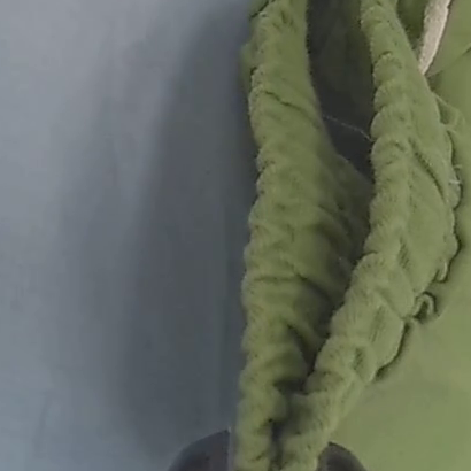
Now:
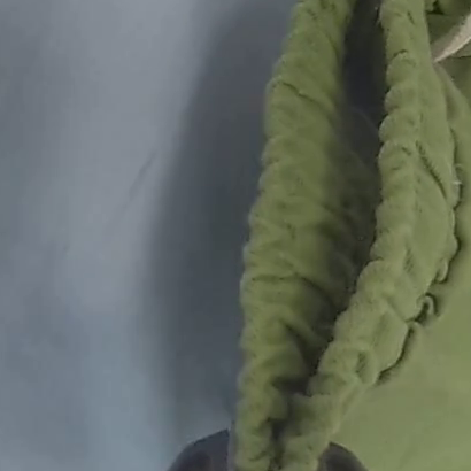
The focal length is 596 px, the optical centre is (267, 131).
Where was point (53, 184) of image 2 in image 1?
out of view
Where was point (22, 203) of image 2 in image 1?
out of view
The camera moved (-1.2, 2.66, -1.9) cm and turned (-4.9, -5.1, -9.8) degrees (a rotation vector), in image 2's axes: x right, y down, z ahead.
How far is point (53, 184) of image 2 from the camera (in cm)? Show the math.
Match in image 1: out of view, so can't triangulate
Estimated depth: about 11.1 cm
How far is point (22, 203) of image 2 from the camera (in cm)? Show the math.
Match in image 1: out of view, so can't triangulate
Estimated depth: about 10.5 cm
